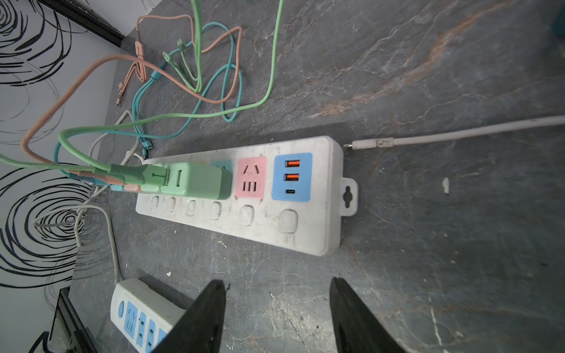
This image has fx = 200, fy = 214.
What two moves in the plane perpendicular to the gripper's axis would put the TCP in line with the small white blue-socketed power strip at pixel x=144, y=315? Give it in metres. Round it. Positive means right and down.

[-0.16, 0.16]

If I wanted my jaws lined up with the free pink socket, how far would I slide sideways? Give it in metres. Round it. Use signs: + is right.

-0.02

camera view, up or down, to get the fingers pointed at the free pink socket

up

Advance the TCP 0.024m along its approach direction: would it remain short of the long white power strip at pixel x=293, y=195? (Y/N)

Y

